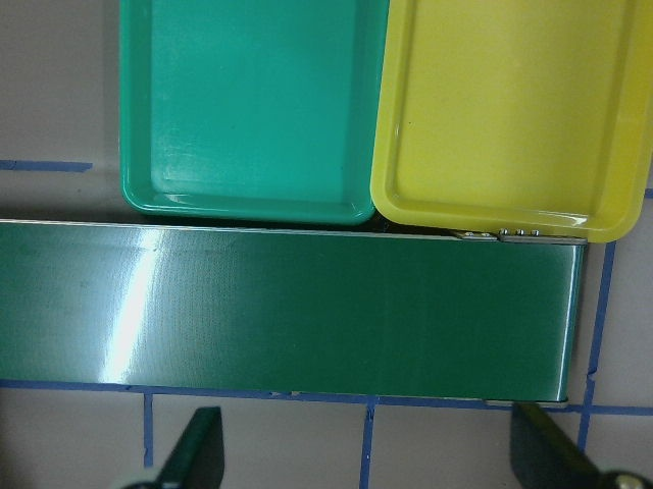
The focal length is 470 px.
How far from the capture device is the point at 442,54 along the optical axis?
1.515ft

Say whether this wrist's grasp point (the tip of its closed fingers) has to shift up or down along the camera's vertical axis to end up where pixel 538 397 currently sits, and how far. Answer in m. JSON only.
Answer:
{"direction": "down", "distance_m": 0.085}

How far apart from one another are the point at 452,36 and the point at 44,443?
2.024ft

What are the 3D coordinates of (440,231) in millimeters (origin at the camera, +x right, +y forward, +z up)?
(111, 473, 13)

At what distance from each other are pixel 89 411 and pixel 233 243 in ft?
0.91

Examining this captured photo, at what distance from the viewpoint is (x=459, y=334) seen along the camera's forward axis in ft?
1.42

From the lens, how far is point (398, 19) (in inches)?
17.01

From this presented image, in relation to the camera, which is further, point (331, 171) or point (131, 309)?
point (331, 171)

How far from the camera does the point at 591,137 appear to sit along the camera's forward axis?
1.553 ft

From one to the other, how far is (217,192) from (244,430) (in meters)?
0.26

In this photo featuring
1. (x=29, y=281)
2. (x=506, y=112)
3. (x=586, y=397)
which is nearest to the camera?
(x=29, y=281)

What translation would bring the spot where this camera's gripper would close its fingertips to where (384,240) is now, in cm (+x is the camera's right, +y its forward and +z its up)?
(3.8, 26.2, 6.1)

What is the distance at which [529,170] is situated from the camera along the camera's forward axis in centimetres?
48.0

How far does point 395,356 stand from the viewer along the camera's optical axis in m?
0.44

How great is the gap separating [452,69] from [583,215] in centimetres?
19.9

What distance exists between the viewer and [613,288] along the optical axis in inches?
19.65

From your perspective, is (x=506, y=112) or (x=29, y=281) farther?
(x=506, y=112)

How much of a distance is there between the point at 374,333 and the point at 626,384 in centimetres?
30.3

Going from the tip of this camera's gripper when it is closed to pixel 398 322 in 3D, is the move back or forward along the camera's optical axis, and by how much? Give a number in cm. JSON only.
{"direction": "forward", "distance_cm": 27.3}

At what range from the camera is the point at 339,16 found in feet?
1.50

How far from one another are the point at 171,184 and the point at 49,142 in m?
0.13

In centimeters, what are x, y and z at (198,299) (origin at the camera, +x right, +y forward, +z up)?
(-11.9, 43.3, -5.0)

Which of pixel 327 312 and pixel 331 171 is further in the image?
pixel 331 171

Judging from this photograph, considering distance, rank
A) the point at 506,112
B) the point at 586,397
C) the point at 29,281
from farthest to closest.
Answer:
1. the point at 586,397
2. the point at 506,112
3. the point at 29,281

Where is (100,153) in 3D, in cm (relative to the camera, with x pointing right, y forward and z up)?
(-23.1, 48.1, 9.3)

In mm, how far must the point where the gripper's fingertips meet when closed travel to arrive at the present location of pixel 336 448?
405

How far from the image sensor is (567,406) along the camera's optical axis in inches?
20.46
